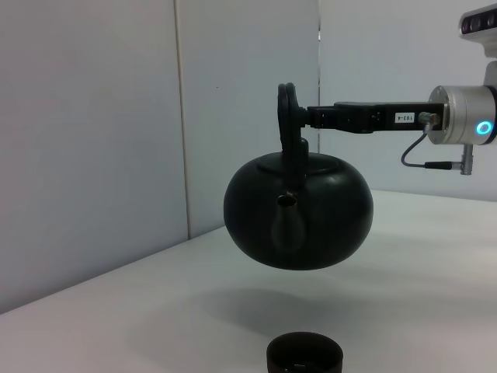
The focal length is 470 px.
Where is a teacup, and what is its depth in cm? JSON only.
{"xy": [304, 357], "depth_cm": 34.1}
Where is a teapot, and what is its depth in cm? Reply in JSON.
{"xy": [299, 214], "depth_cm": 34.3}
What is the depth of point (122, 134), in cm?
55.1
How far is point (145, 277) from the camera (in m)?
0.53
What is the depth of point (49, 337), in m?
0.41
